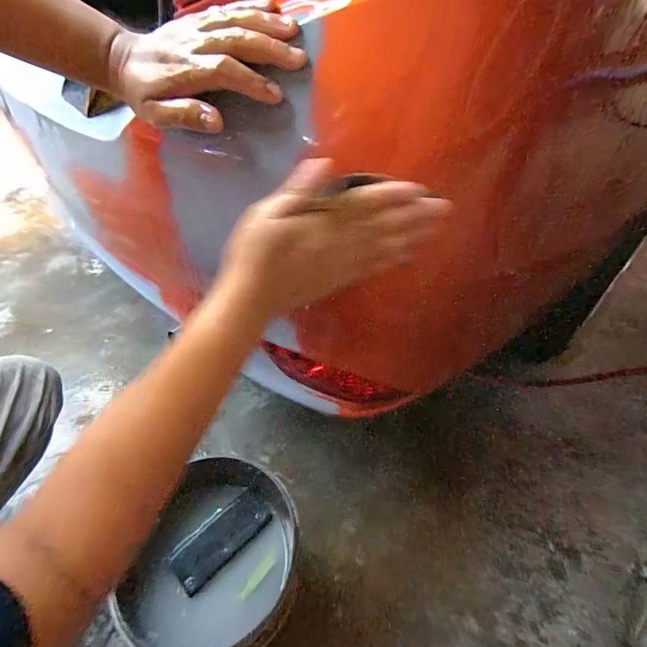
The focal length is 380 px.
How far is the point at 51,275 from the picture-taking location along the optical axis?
1.175 m

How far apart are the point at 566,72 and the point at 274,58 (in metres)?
0.322

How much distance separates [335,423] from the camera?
889 mm

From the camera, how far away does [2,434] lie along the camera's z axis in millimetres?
509

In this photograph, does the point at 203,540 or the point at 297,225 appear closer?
the point at 297,225

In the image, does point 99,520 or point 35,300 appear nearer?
point 99,520

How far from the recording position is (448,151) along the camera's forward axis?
43.1 centimetres

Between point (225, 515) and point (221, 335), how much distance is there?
376 millimetres

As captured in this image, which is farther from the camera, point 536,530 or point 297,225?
point 536,530

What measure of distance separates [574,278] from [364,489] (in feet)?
1.865

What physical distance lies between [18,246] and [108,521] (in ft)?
4.457

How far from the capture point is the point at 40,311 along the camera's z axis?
1.057 meters

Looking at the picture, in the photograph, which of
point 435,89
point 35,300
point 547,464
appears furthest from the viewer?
point 35,300

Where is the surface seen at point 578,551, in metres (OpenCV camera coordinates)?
(0.490, 0.435, 0.768)

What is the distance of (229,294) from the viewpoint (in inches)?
12.51

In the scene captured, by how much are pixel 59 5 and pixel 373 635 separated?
87.9 cm

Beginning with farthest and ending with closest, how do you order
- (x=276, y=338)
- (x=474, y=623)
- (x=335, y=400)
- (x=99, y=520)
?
(x=474, y=623) > (x=335, y=400) > (x=276, y=338) > (x=99, y=520)

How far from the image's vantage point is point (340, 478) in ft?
2.708

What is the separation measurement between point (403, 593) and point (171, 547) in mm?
405

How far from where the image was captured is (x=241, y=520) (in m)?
0.577

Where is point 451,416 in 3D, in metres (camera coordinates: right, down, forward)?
(0.303, 0.217, 0.919)

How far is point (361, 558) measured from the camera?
72.0cm

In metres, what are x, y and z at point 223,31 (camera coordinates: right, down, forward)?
(-0.076, -0.220, 0.268)
